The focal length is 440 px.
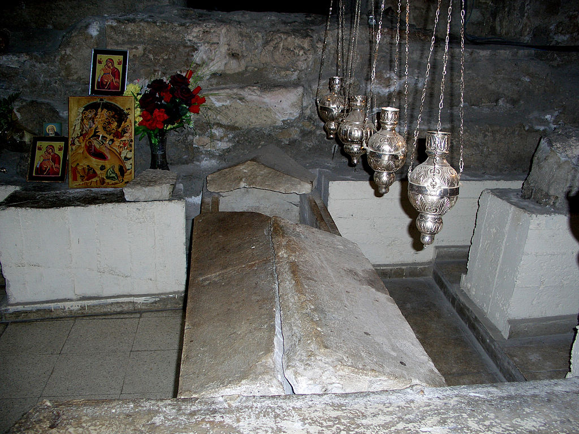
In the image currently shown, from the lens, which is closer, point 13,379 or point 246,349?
point 246,349

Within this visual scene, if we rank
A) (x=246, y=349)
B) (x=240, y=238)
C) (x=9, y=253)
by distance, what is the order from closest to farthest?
1. (x=246, y=349)
2. (x=240, y=238)
3. (x=9, y=253)

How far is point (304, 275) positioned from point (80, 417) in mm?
1035

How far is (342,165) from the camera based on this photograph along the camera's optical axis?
3.99 meters

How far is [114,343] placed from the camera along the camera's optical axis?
2.92 m

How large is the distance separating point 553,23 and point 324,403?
185 inches

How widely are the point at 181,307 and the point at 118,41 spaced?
2235 mm

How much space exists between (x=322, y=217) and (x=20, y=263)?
6.87 ft

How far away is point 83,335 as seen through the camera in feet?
9.76

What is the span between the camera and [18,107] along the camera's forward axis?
361 centimetres

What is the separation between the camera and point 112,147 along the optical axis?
11.4 ft

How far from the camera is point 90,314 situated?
3178mm

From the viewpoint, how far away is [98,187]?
3.40 meters

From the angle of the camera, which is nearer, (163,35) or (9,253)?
(9,253)

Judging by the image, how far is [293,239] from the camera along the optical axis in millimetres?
2342

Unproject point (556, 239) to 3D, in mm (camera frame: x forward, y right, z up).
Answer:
(2746, 1672, -140)

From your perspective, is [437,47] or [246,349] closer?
[246,349]

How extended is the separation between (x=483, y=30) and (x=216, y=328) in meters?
4.48

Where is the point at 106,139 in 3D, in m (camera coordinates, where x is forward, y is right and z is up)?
(3.46, -1.45, 0.61)

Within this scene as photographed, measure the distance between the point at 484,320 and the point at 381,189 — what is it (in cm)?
166

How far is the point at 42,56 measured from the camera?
3.58 metres

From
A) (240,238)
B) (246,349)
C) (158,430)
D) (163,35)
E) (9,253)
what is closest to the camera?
(158,430)

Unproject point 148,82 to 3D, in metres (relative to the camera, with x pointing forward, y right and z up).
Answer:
(3.72, -1.20, 1.14)
